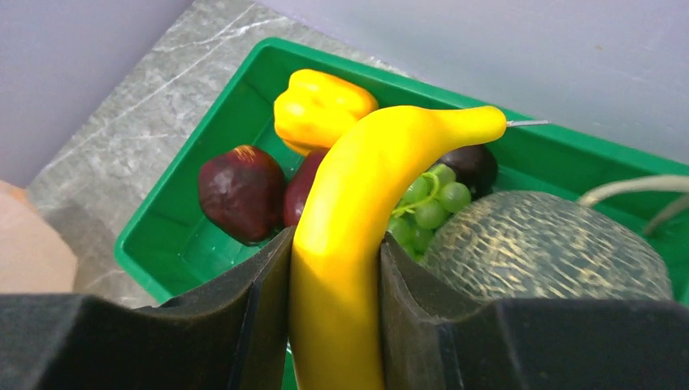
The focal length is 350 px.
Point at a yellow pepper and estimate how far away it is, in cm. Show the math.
Location: (321, 106)
Edges: (279, 137), (346, 81)
Apparent span = √((346 - 279)² + (137 - 81)²) = 87 px
Actual span ≈ 7.1 cm
Depth = focal length · actual span / apparent span = 350 · 7.1 / 87 = 28.6 cm
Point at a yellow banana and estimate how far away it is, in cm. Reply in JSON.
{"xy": [357, 179], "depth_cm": 11.9}
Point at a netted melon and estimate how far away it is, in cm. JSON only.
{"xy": [544, 244], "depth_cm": 14.8}
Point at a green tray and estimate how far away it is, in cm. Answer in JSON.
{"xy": [204, 252], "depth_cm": 34.7}
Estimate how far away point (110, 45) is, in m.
0.514
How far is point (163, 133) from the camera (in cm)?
44.2
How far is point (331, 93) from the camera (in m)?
0.281
